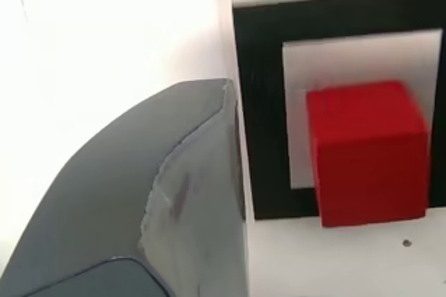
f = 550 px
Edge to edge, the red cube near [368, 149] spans 41 mm.
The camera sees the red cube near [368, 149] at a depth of 193 mm.
